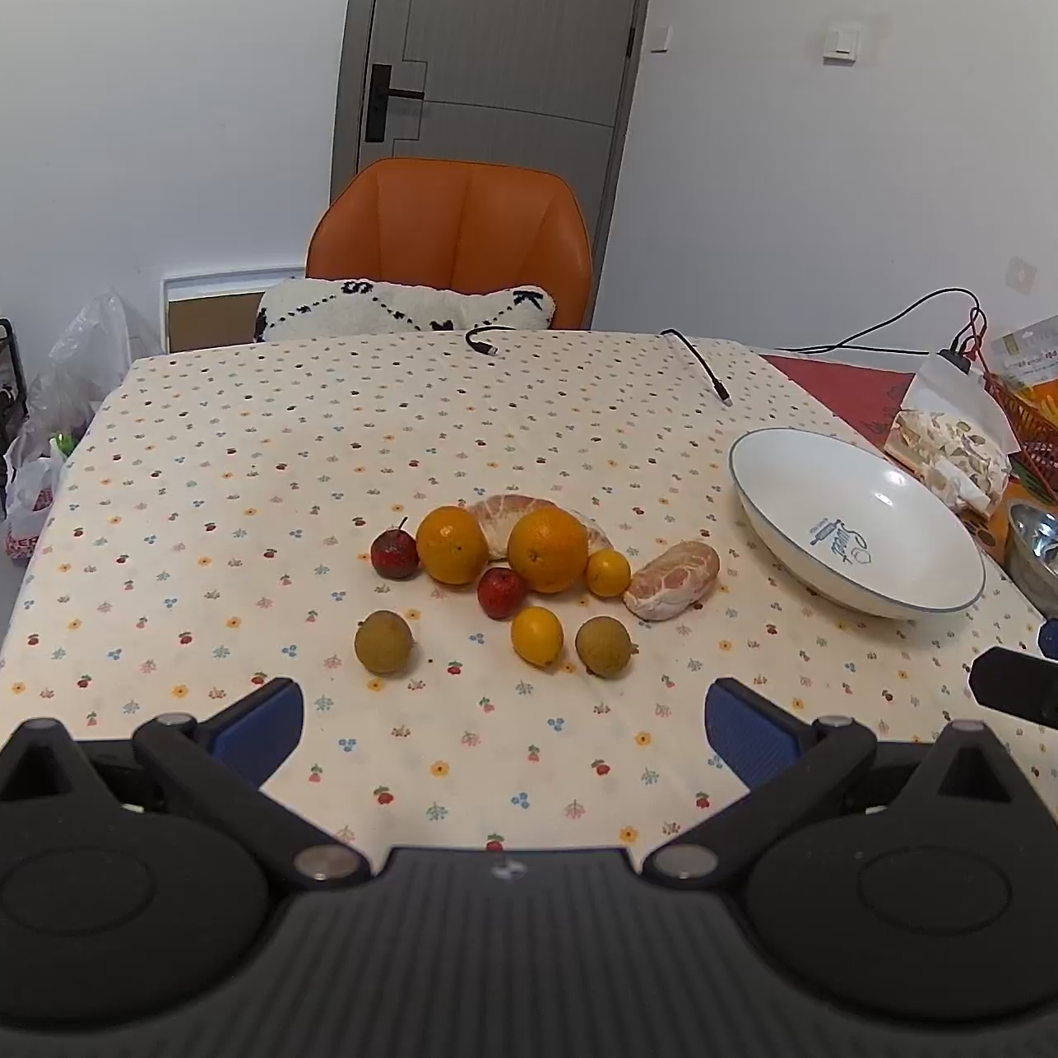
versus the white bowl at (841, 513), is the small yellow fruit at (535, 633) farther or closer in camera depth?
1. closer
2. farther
1
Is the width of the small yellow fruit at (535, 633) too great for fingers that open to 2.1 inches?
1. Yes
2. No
2
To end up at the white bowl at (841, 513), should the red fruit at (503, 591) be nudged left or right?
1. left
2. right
2
